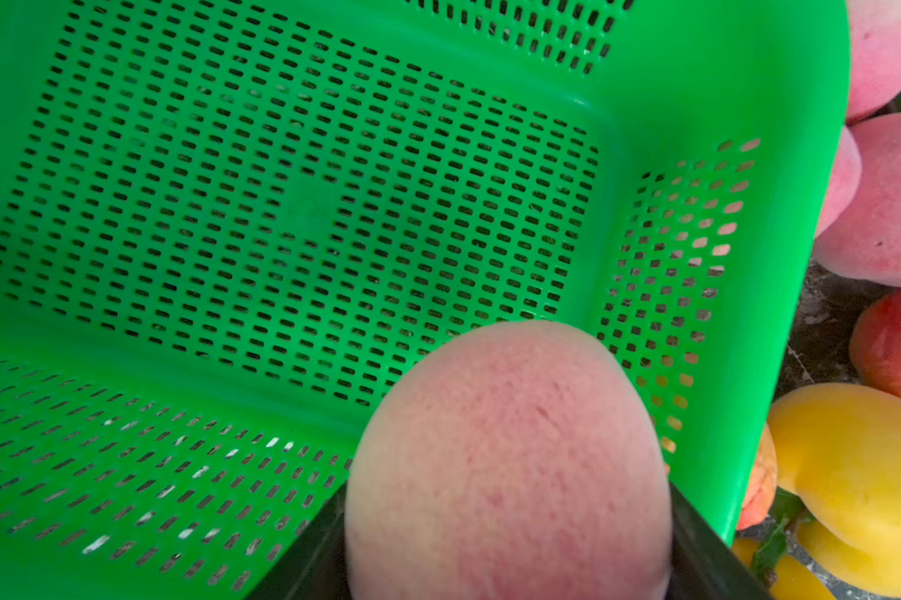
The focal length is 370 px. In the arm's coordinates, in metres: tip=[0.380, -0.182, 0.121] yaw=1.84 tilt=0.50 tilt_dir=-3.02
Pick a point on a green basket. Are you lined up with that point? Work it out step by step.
Green basket: pixel (320, 210)
Spot straight below the gripper: (504, 498)
Gap right in the picture ≈ -0.086 m
Gap up in the picture ≈ 0.090 m
Picture right, in the arm's axes = (cos(yaw), sin(yaw)) = (cos(1.84), sin(1.84)) = (-0.266, 0.964)
Picture up, in the arm's axes = (-sin(yaw), cos(yaw)) = (-0.964, -0.266)
Move = gap right * picture right + gap up * picture up = -0.086 * (-0.266, 0.964) + 0.090 * (-0.964, -0.266) = (-0.064, -0.107) m
New position = tip + move = (0.380, -0.182) + (-0.064, -0.107) = (0.316, -0.289) m
Distance to move = sqrt((-0.064)^2 + (-0.107)^2) = 0.125 m
Lined up (within 0.02 m)? 0.125 >= 0.02, so no
